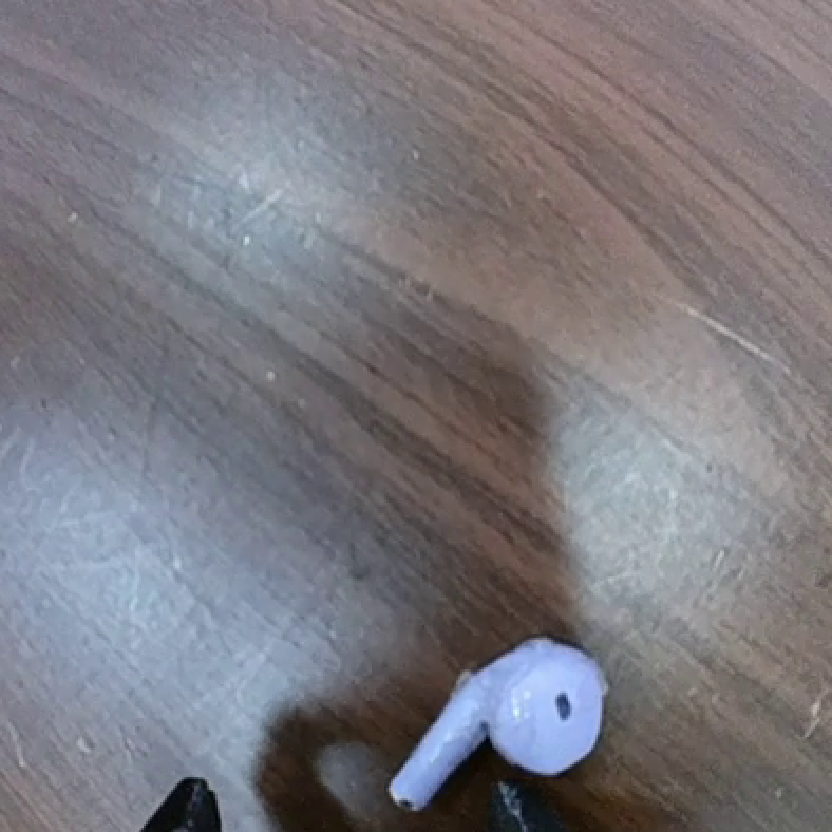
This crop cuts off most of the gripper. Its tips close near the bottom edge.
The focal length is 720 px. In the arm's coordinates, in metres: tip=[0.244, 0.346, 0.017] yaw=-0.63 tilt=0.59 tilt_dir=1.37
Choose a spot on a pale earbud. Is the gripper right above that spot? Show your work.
Pale earbud: at (533, 702)
Going straight down, the gripper lands at: (363, 800)
Error right in the image ≈ 0.026 m
Error up in the image ≈ 0.019 m
Image right, in the arm's axes = (cos(yaw), sin(yaw)) = (cos(-0.63), sin(-0.63)) = (0.808, -0.589)
Image up, in the arm's axes = (-sin(yaw), cos(yaw)) = (0.589, 0.808)
Move = error right × image right + error up × image up = 0.026 × (0.808, -0.589) + 0.019 × (0.589, 0.808) = (0.032, 0.000) m
Goal = tip + move = (0.244, 0.346) + (0.032, 0.000) = (0.276, 0.346) m
Distance to move = √(0.032² + 0.000²) = 0.032 m
Lined up (within 0.02 m)? 0.032 ≥ 0.02, so no
